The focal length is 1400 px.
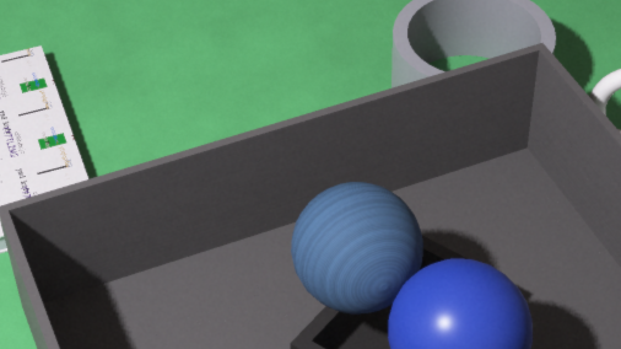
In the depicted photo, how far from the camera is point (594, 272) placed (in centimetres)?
73.2

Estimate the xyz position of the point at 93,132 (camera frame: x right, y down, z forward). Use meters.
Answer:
(-0.127, -0.025, 0.820)

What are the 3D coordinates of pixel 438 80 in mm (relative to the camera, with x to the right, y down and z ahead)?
(67, -49, 732)

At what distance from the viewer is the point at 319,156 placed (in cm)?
73.4

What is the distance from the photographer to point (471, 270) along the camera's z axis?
61.9cm

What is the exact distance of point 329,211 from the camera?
2.093 ft

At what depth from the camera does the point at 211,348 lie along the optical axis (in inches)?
27.58

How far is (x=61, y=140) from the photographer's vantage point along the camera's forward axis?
797 millimetres

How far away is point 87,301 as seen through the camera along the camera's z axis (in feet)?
2.374

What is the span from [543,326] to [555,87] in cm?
12.8

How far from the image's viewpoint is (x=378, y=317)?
2.325 ft
